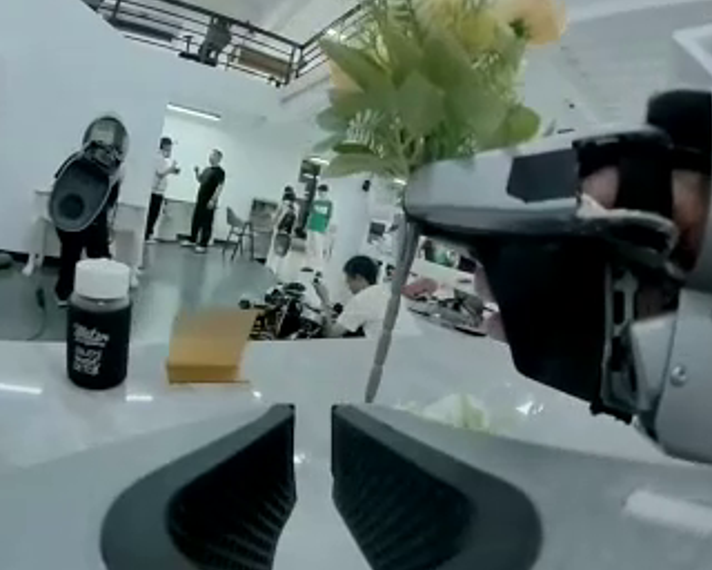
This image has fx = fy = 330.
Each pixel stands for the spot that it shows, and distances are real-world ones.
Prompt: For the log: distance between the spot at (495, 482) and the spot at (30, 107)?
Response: 143.4 inches.

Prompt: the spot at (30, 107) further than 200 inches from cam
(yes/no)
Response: No.

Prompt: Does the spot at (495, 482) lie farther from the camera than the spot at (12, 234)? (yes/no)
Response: No.

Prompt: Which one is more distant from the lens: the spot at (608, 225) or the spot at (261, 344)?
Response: The spot at (261, 344).

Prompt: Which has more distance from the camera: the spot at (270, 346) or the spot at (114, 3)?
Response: The spot at (114, 3).

